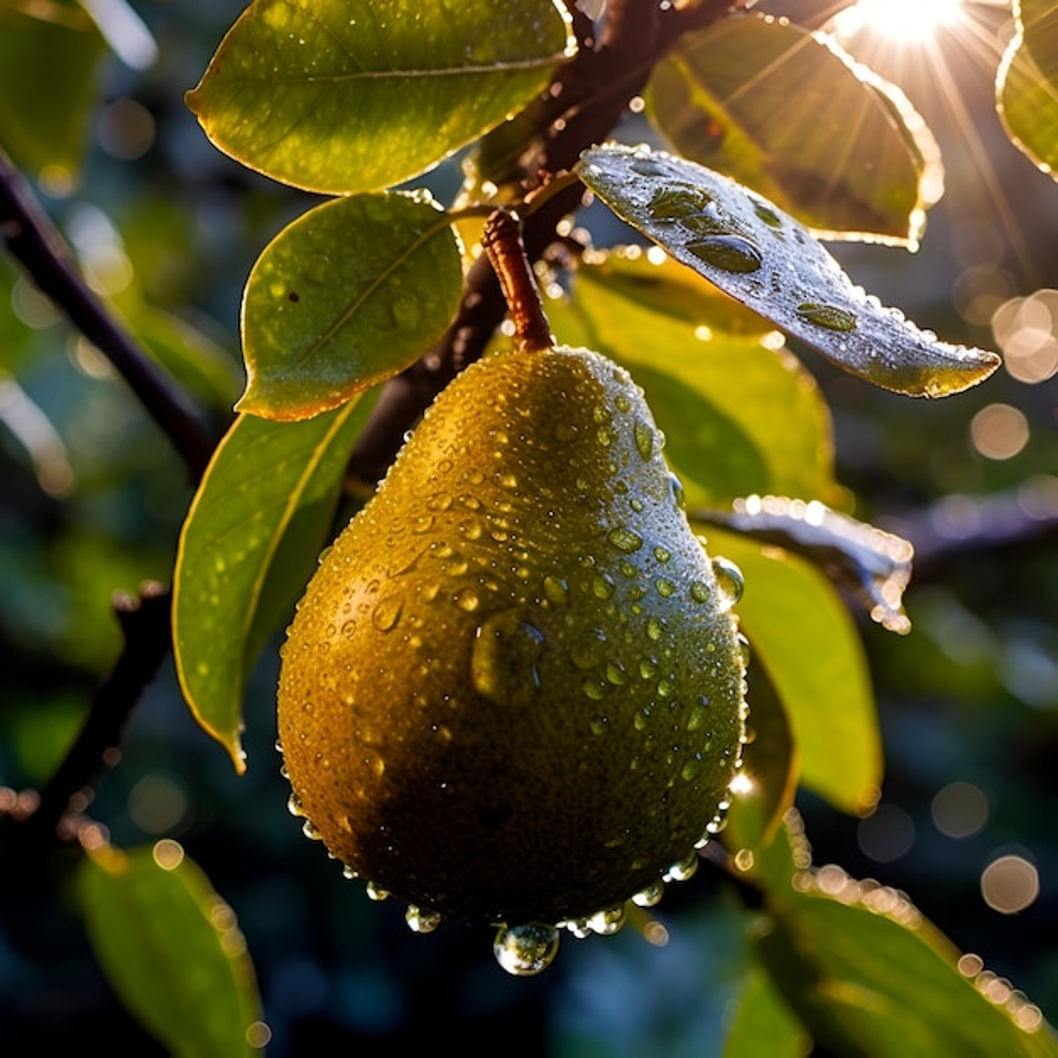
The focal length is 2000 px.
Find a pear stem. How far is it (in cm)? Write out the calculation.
Position in the image: (518, 281)
Endpoints: (496, 210), (538, 352)
Apparent span = √((538 − 496)² + (352 − 210)²) = 148 px
Physical span ≈ 2.4 cm
Depth = focal length × physical span / apparent span = 2000 × 2.4 / 148 = 32.4 cm
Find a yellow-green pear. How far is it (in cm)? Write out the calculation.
Position in the image: (518, 661)
Endpoints: (502, 960), (558, 347)
Apparent span = √((558 − 502)² + (960 − 347)²) = 616 px
Physical span ≈ 9.0 cm
Depth = focal length × physical span / apparent span = 2000 × 9.0 / 616 = 29.2 cm
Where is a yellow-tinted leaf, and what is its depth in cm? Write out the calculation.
Position in the image: (800, 127)
Endpoints: (671, 56), (932, 198)
Apparent span = √((932 − 671)² + (198 − 56)²) = 297 px
Physical span ≈ 5.1 cm
Depth = focal length × physical span / apparent span = 2000 × 5.1 / 297 = 34.3 cm
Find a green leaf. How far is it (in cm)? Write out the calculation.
Position in the image: (774, 269)
Endpoints: (585, 151), (964, 387)
Apparent span = √((964 − 585)² + (387 − 151)²) = 446 px
Physical span ≈ 6.1 cm
Depth = focal length × physical span / apparent span = 2000 × 6.1 / 446 = 27.4 cm
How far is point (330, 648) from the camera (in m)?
0.295
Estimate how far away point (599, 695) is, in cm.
28.3
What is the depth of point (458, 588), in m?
0.287
